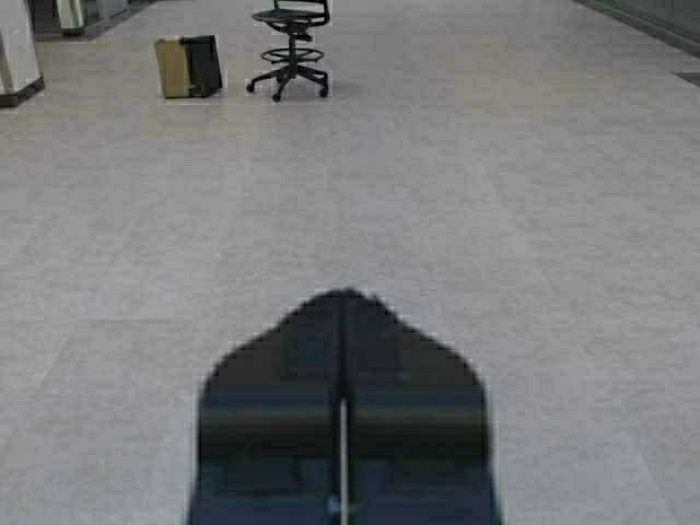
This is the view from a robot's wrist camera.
In the real scene, point (178, 359) and point (13, 356) are separated by 1.7 ft, point to point.
Between point (493, 229) and point (619, 304), the one more in the foreground is point (619, 304).
Comparing how far point (13, 356) and point (182, 61) are from the camera, the nearer is point (13, 356).
The estimated depth of point (178, 359) from the camera is 7.4 ft.
Seen from the camera, point (541, 395) lies at a depth of 6.7 ft.
